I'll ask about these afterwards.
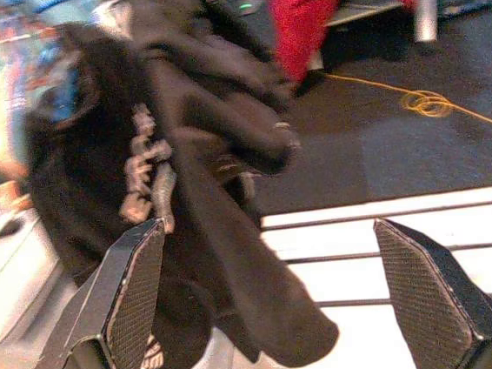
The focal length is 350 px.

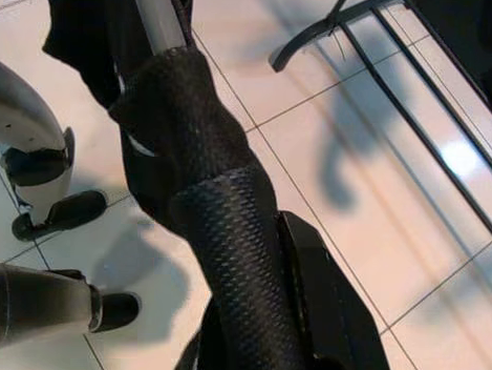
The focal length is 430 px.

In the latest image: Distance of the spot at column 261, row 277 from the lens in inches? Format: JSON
{"answer_in": 2.9}
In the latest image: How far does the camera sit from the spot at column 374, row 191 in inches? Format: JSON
{"answer_in": 37.7}
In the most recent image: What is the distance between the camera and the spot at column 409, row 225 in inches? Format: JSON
{"answer_in": 37.2}
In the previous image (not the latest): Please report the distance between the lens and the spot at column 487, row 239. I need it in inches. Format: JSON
{"answer_in": 32.1}
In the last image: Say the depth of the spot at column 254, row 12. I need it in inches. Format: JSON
{"answer_in": 40.2}
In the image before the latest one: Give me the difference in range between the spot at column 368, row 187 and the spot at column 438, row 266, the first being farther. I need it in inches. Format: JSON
{"answer_in": 37.1}
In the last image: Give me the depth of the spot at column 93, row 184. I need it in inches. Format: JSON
{"answer_in": 32.7}
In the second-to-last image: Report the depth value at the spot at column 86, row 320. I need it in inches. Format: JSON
{"answer_in": 2.7}
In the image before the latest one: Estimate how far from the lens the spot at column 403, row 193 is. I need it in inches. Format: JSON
{"answer_in": 38.4}
